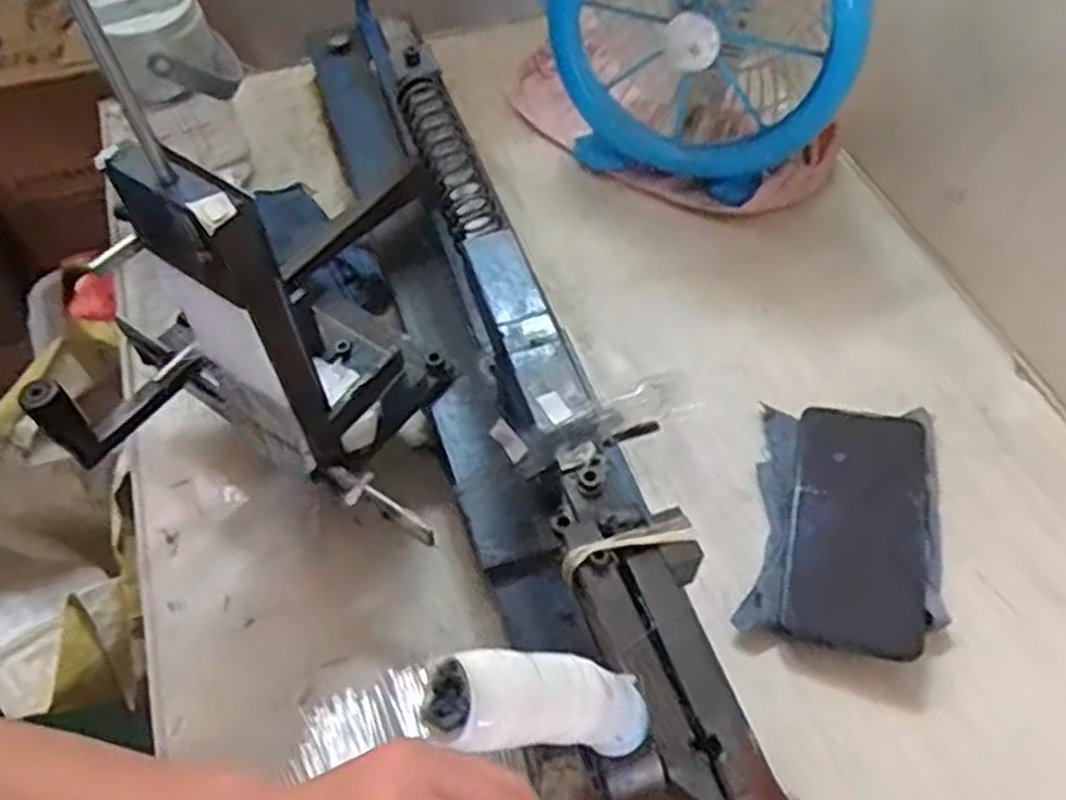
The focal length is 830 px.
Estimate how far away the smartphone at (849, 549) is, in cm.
51.2
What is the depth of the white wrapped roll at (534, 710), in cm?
25.3
